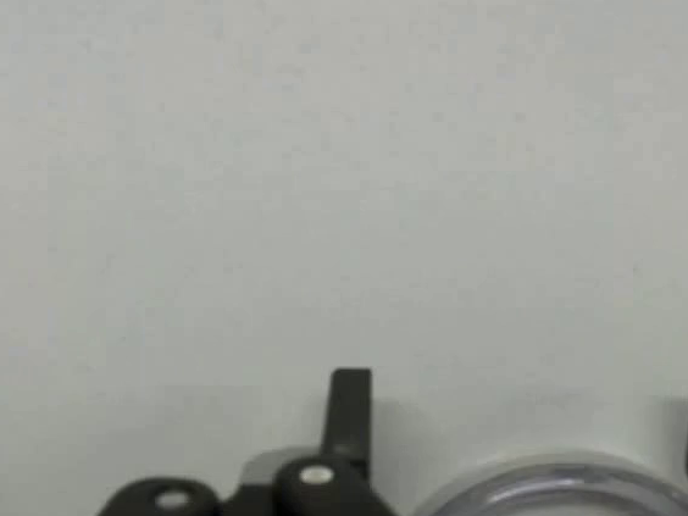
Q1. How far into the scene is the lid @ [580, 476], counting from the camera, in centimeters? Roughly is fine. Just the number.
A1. 18

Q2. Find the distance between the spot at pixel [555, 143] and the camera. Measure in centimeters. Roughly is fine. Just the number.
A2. 17

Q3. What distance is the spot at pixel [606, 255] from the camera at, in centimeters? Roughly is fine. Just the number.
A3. 17

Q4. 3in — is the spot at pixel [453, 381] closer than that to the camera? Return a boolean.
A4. False

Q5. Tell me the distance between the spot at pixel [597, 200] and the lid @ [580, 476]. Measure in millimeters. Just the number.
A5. 57

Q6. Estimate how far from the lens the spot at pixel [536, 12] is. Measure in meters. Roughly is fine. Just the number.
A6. 0.16

